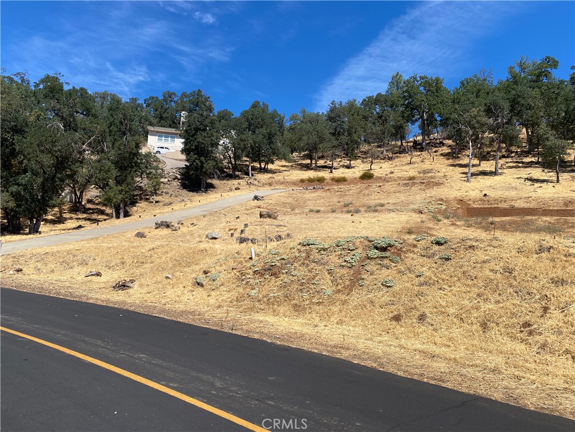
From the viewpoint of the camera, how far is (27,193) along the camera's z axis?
2991cm

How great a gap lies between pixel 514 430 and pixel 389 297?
222 inches

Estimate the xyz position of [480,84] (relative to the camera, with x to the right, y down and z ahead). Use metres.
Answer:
(37.28, -25.38, 73.38)

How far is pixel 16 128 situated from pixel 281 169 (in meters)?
42.8

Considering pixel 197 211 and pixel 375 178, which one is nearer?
pixel 197 211

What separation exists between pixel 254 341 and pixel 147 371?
8.47ft

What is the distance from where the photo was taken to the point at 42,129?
3002 cm

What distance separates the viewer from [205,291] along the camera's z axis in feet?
42.6

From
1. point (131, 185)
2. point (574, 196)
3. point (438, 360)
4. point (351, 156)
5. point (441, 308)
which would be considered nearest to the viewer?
point (438, 360)

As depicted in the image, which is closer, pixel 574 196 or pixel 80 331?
pixel 80 331

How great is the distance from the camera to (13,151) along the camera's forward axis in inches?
1243

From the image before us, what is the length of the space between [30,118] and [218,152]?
25233 mm

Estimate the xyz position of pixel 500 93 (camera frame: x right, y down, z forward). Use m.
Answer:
(30.60, -17.66, 54.81)

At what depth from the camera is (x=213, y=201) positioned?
39406 mm

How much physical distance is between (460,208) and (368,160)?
138 feet

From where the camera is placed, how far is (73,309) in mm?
10195

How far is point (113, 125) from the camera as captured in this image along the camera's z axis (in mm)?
44094

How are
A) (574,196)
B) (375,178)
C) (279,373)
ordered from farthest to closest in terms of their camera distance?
(375,178)
(574,196)
(279,373)

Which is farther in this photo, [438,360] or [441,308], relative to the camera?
[441,308]

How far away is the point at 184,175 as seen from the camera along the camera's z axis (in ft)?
176

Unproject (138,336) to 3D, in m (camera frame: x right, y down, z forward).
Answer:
(-3.03, 2.45, 7.77)

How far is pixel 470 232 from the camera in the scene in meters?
21.6

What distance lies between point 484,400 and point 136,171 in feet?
145
